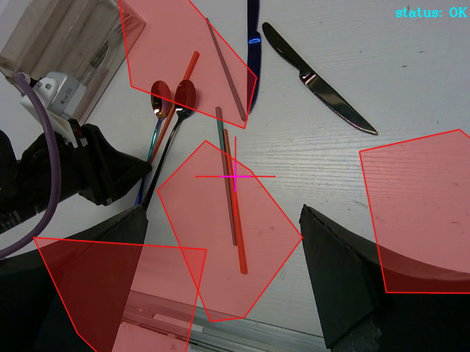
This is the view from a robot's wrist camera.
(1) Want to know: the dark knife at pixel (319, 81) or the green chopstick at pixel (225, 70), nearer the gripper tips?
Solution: dark knife
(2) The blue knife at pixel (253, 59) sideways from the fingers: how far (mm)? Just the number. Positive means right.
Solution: 29
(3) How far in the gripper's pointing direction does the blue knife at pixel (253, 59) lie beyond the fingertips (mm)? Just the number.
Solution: 289
